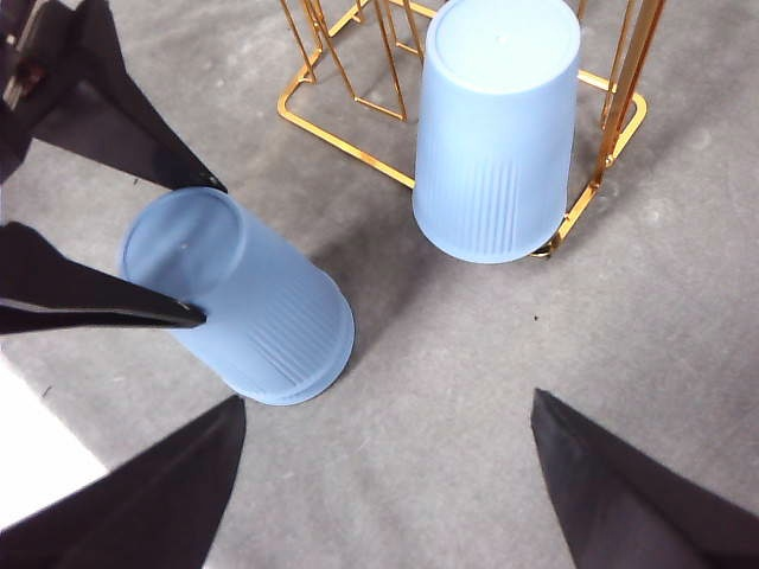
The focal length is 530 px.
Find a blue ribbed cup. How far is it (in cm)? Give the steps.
Position in the image: (275, 337)
Endpoints: (190, 350), (285, 242)
Size in pixels = √((285 − 190)² + (350 − 242)²) = 144 px
Real size ≈ 6.5 cm
Depth = focal length × real size / size in pixels = 530 × 6.5 / 144 = 23.9 cm
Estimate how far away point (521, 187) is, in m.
0.225
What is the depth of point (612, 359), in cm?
28.8
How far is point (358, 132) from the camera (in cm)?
37.8
